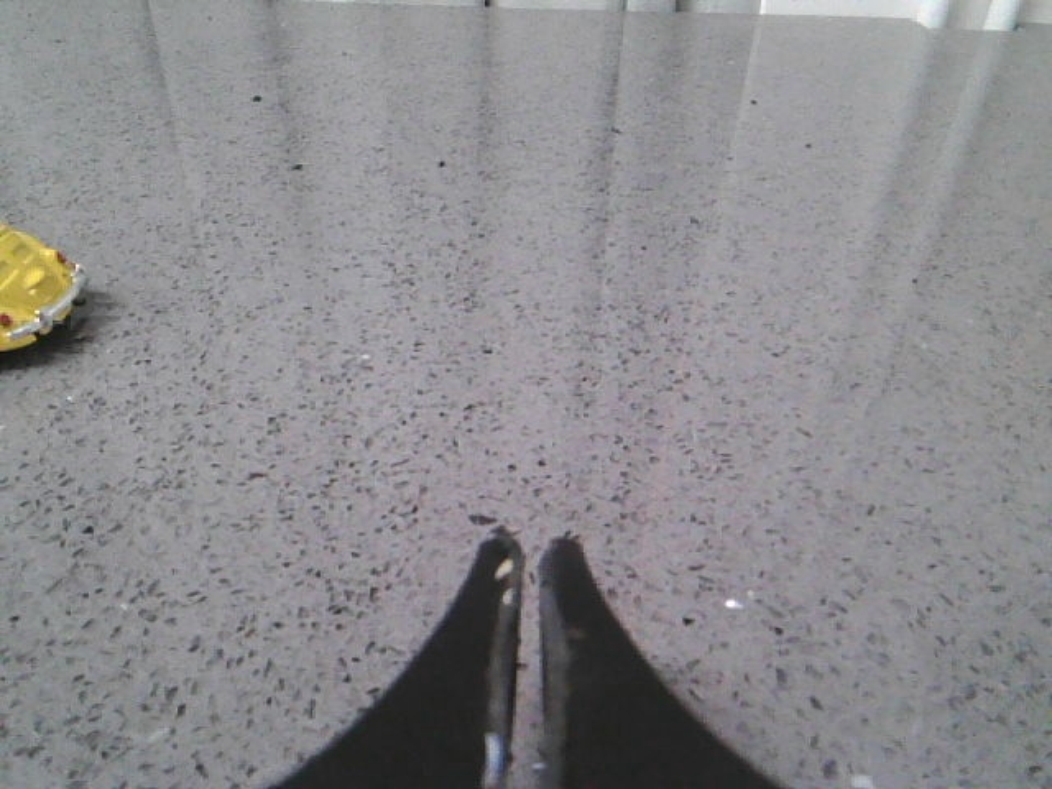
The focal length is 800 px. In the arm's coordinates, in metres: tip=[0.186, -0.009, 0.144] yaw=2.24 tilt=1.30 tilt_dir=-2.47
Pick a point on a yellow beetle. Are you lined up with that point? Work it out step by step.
Yellow beetle: pixel (41, 286)
Where the gripper would land, going straight down: (542, 752)
Offset right in the picture ≈ -0.136 m
Offset up in the picture ≈ 0.125 m
Picture right, in the arm's axes = (cos(yaw), sin(yaw)) = (cos(2.24), sin(2.24)) = (-0.620, 0.784)
Picture up, in the arm's axes = (-sin(yaw), cos(yaw)) = (-0.784, -0.620)
Move = offset right × picture right + offset up × picture up = -0.136 × (-0.620, 0.784) + 0.125 × (-0.784, -0.620) = (-0.014, -0.184) m
Goal = tip + move = (0.186, -0.009) + (-0.014, -0.184) = (0.172, -0.193) m
Distance to move = √((-0.014)² + (-0.184)²) = 0.185 m
Lined up (within 0.02 m)? 0.185 ≥ 0.02, so no
